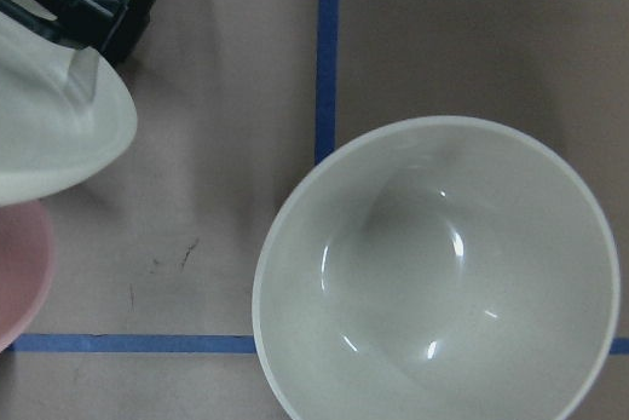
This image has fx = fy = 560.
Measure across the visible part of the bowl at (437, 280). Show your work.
True size ≈ 15.1 cm
Opposite edges: (270, 383), (599, 208)
Size in pixels = √((599 − 270)² + (383 − 208)²) = 373 px
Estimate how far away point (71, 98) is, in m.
0.232
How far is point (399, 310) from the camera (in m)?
0.300
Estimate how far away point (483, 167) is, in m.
0.248
